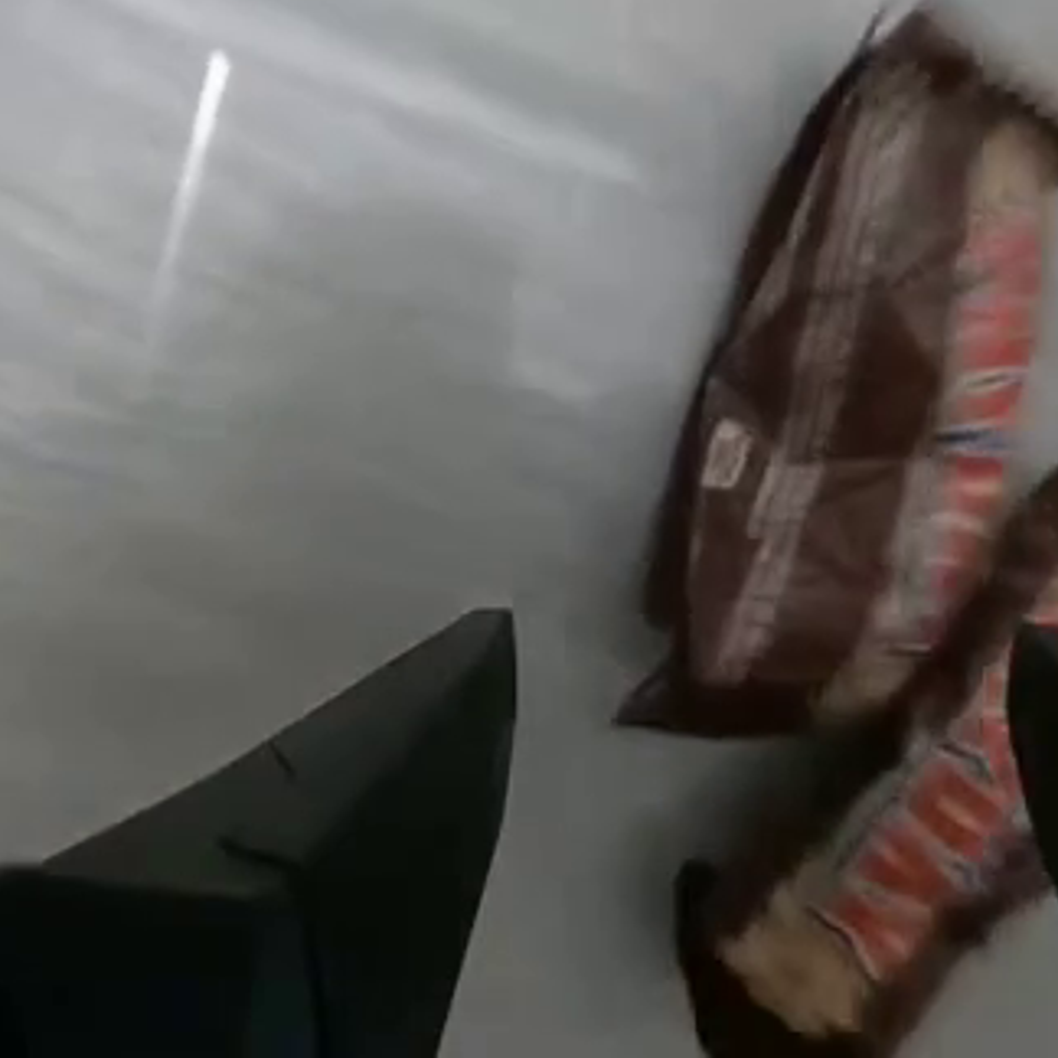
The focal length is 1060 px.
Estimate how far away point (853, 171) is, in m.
0.13
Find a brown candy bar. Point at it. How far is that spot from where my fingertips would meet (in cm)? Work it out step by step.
Where the fingertips would meet: pixel (775, 655), depth ≈ 10.9 cm
Brown candy bar: pixel (847, 468), depth ≈ 13.5 cm
Forward = object depth - fingertip depth = 13.5 - 10.9 = 2.6 cm
Right of the fingertips ≈ 1.2 cm
Down from the fingertips ≈ -1.9 cm
Straight-line distance = √(forward² + right² + down²) = √(2.6² + 1.2² + (-1.9)²) = 3.4 cm
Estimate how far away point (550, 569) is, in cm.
14.3
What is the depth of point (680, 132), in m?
0.14
